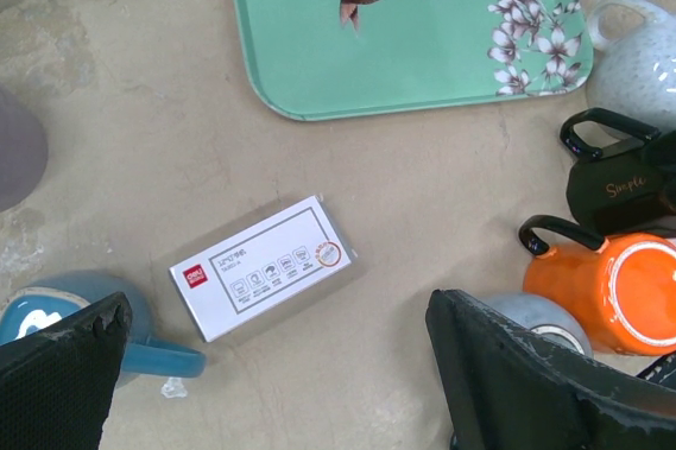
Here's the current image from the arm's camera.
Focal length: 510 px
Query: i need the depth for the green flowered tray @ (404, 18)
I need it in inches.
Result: 17.1 in.
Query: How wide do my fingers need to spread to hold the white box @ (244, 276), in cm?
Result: 5.4 cm.
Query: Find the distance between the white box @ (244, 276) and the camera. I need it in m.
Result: 0.338 m.
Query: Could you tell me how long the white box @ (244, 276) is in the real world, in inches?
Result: 4.4 in.
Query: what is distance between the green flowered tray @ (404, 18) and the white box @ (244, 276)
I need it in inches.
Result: 10.3 in.
